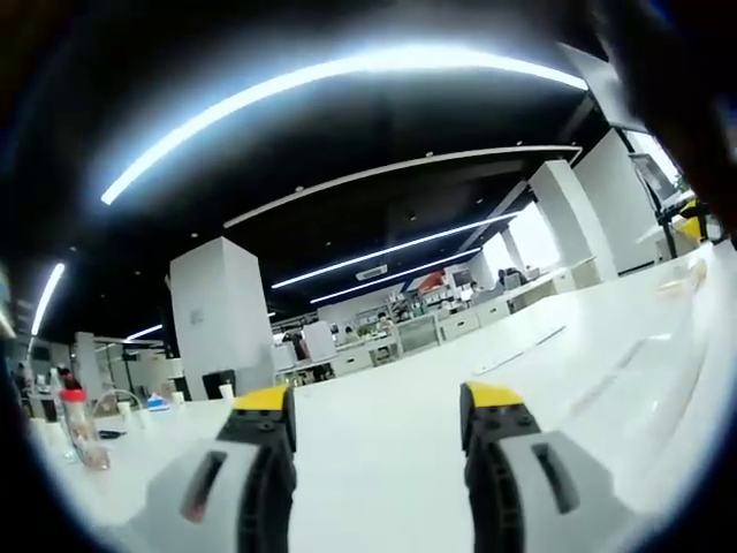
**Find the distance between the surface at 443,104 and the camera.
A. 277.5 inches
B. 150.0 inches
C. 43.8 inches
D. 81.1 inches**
D.

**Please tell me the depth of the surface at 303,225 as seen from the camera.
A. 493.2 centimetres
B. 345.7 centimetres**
B.

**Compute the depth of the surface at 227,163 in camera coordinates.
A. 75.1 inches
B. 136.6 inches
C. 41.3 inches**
A.

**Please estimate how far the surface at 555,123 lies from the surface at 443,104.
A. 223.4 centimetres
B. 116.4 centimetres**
A.

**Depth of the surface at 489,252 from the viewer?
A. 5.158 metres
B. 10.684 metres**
A.

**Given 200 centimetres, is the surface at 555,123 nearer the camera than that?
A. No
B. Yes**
A.

